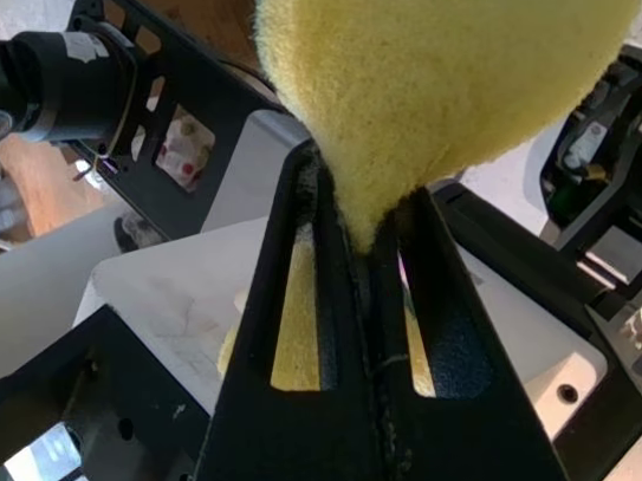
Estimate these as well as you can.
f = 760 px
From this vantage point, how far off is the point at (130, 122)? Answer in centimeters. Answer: about 60.1 cm
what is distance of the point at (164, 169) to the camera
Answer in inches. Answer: about 23.6 in
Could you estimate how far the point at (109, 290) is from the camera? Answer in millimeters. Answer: about 305 mm
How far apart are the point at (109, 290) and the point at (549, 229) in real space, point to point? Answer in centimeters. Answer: about 93.1 cm
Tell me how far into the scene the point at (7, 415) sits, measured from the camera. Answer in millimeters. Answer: about 280 mm
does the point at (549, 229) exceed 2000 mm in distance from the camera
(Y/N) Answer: N
